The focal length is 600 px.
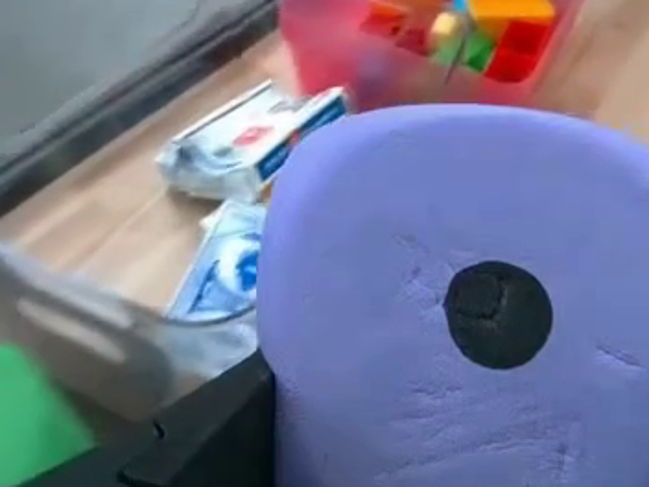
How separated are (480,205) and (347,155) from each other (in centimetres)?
2.2

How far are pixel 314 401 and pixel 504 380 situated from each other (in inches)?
1.13

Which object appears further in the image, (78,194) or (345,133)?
(78,194)

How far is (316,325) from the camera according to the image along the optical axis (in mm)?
92

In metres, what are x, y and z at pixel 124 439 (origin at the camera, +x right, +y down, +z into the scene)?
(-0.023, 0.023, 0.073)

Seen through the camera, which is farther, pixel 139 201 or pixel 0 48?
pixel 0 48

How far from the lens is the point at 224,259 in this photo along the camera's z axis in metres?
0.324

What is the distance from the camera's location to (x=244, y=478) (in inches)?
3.23

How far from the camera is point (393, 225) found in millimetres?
93

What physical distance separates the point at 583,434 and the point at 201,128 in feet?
1.251

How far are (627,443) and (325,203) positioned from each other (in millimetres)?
59

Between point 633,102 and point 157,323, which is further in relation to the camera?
point 633,102

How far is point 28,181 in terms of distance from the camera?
42.1 cm

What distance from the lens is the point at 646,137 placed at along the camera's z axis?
0.435m

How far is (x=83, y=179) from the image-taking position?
426mm

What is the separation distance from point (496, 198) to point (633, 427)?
0.041 meters

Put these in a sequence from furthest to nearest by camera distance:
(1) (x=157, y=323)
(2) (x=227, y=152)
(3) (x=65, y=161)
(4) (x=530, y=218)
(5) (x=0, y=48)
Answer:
(5) (x=0, y=48)
(3) (x=65, y=161)
(2) (x=227, y=152)
(1) (x=157, y=323)
(4) (x=530, y=218)

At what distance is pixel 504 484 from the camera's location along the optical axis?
3.33 inches

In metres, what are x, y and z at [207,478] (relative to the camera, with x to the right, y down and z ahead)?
(-0.014, 0.028, 0.073)

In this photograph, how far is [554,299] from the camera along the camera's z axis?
0.287 ft

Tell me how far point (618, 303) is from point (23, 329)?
0.893 feet

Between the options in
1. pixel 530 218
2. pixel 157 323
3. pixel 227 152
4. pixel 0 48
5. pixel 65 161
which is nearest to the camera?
pixel 530 218

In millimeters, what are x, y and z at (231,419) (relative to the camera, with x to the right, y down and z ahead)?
(-12, 22, 78)
